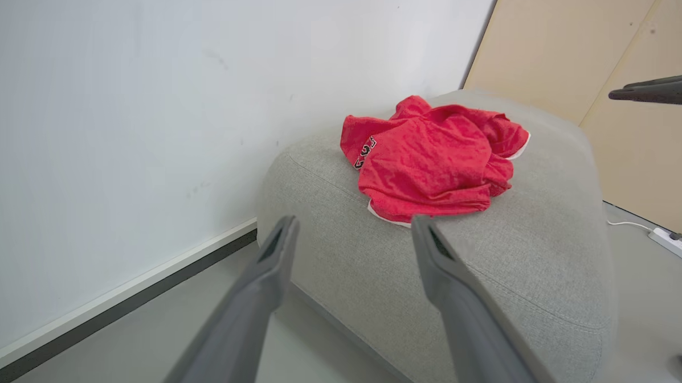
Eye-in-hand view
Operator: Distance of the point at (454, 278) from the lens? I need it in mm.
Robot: The camera is 73 millimetres from the point at (454, 278).
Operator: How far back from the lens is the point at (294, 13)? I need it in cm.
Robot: Depth: 52.5 centimetres.
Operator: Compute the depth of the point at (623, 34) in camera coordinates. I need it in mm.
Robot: Approximately 1008 millimetres.
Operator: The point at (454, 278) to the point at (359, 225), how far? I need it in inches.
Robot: It comes to 12.5 inches.
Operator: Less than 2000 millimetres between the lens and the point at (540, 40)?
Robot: Yes
